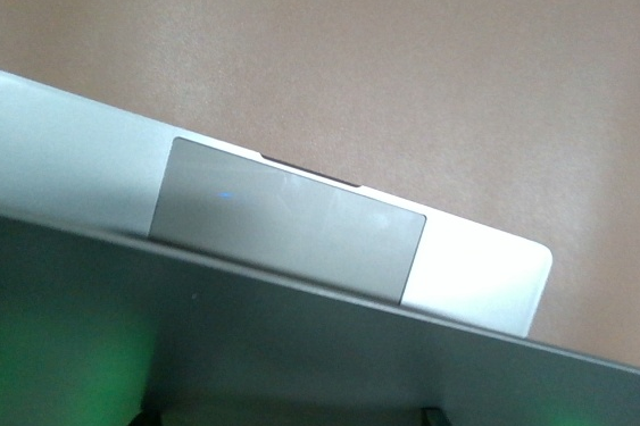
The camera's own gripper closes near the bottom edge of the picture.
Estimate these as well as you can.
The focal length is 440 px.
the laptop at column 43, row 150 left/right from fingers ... 5 inches left
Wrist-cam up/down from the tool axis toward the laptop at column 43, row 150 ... up
